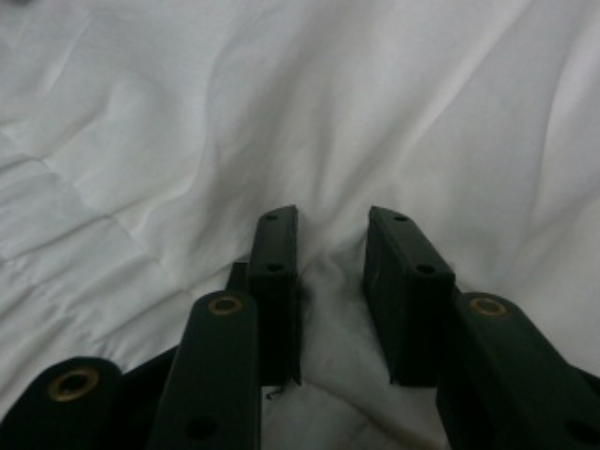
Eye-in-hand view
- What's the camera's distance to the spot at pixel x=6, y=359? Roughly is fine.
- approximately 10 cm
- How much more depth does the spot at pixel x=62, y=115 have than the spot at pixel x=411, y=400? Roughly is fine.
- approximately 8 cm
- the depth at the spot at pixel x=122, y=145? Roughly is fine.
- approximately 15 cm
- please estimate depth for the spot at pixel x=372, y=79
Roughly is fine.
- approximately 13 cm
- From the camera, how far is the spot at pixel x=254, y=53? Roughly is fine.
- approximately 14 cm
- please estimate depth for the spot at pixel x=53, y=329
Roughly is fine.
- approximately 11 cm
